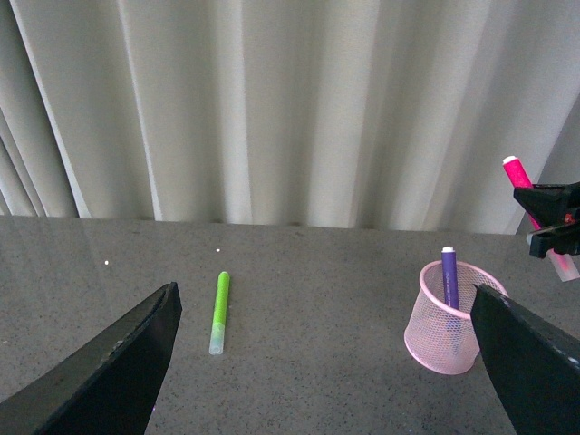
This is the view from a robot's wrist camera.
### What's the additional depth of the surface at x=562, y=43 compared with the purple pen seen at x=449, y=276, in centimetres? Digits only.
9.8

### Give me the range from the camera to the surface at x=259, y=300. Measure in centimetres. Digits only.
49.2

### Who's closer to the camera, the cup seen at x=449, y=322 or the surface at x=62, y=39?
cup seen at x=449, y=322

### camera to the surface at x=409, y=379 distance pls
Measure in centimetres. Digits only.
39.7

